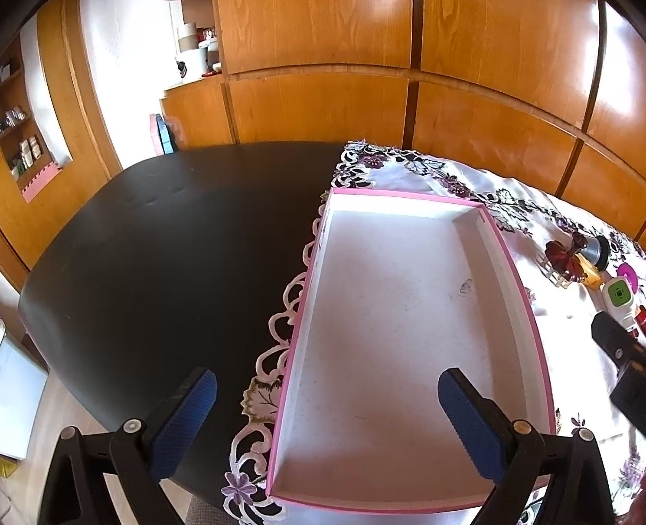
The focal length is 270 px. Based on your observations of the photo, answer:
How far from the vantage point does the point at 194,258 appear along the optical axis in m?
0.28

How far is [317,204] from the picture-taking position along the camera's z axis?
33.6 centimetres

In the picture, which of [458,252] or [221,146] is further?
[221,146]

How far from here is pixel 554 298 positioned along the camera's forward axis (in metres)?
0.21

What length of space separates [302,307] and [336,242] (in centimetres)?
10.6

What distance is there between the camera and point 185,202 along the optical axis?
381 mm

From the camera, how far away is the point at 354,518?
0.11 meters

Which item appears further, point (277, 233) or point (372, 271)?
point (277, 233)

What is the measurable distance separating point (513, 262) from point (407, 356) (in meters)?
0.14

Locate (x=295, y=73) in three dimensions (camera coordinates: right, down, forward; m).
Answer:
(-0.056, -0.381, 0.430)

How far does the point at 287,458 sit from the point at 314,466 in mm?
19

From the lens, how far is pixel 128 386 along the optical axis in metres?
0.17

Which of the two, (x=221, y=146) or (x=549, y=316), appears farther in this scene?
(x=221, y=146)

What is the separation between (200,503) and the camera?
0.11 meters

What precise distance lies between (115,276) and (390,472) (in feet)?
1.23

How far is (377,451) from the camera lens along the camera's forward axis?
0.452 feet

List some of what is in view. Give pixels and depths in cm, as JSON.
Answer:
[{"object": "white embroidered cloth", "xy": [424, 174], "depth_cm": 38.1}, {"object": "dark oval table", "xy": [164, 248], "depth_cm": 30.4}, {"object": "shallow pink-edged box", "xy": [522, 300], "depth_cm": 18.3}]

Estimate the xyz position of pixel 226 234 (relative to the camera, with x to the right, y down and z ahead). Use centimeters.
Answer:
(-11.6, -3.5, 30.8)
